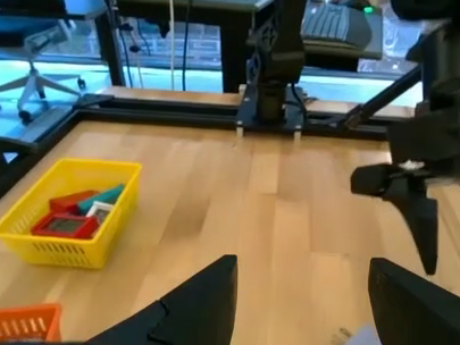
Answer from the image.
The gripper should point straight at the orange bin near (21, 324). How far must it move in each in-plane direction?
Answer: Left 22.3 centimeters / down 14.5 centimeters
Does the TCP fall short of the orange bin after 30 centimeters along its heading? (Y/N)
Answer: N
